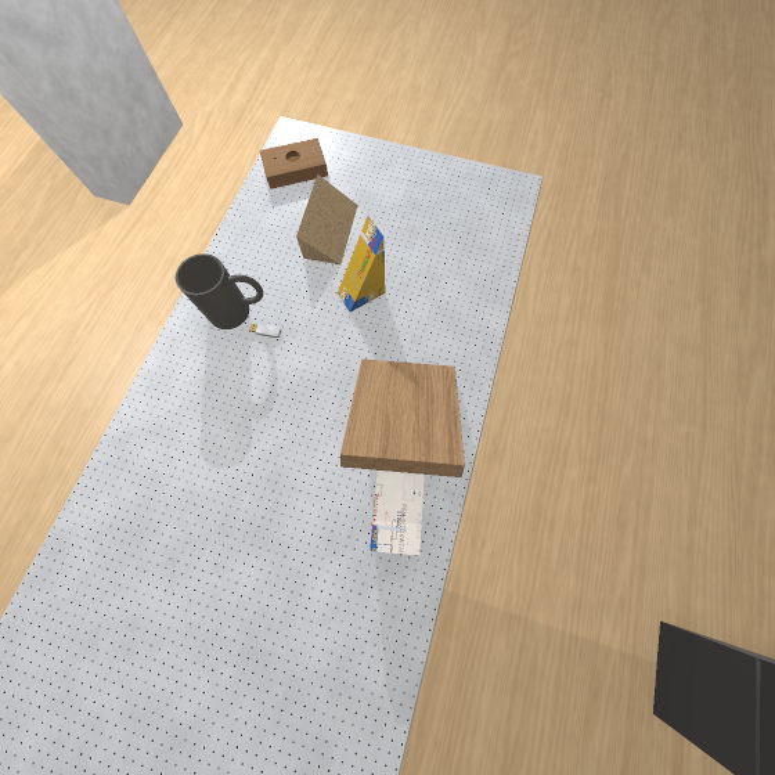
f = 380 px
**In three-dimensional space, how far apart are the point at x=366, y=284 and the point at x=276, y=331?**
Approx. 15.7 centimetres.

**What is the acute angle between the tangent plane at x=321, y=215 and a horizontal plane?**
Approx. 40 degrees.

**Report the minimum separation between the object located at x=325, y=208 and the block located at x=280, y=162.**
Approx. 5.0 centimetres.

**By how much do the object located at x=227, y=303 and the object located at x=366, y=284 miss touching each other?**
Approx. 11.5 centimetres.

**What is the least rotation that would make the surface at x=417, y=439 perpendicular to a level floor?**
Approx. 58 degrees.

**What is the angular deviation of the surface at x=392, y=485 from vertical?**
Approx. 90 degrees.

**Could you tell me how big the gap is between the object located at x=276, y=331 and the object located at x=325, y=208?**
Approx. 13.4 centimetres.

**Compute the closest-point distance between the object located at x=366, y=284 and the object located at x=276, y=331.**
Approx. 10.6 centimetres.

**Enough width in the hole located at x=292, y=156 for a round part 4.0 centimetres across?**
No.

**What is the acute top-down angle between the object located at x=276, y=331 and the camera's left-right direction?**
Approx. 12 degrees.

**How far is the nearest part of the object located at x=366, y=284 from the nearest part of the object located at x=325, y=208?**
Approx. 4.5 centimetres.

